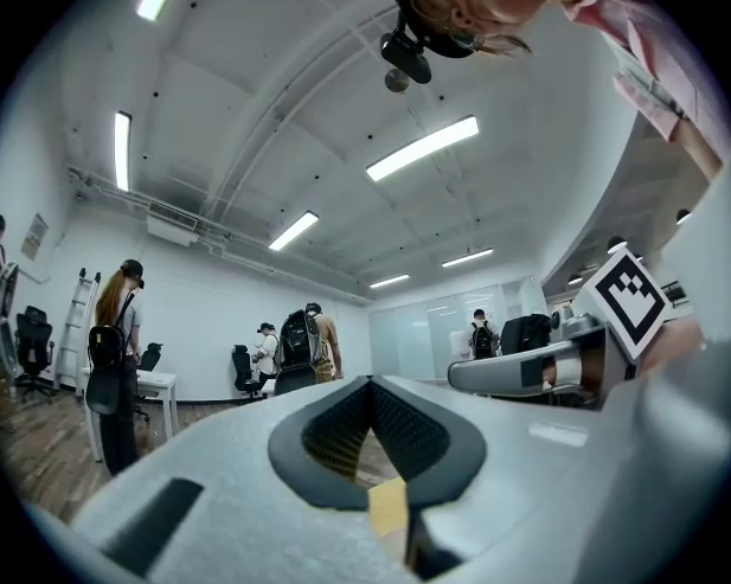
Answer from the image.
1. how far away is point x=350, y=215 from the camera in this shot
Reply in plain English.
Looks like 11.0 feet.
2. what depth is point x=465, y=233 at
Reply in plain English.
I'd say 13.0 feet.
3. Is it point x=260, y=161 or point x=370, y=361 that's closer to the camera? Reply in plain English.
Point x=260, y=161, I think.
4. between point x=224, y=350 and point x=257, y=310 which is further from camera
Reply in plain English.
I think point x=257, y=310.
5. Point x=238, y=287 is how far from the camera? Reply in plain English.
Depth: 10.4 feet.
6. I need the actual distance from point x=238, y=287 to point x=465, y=233, not the on-screen one. Reply in plain English.
Around 17.2 feet, point to point.
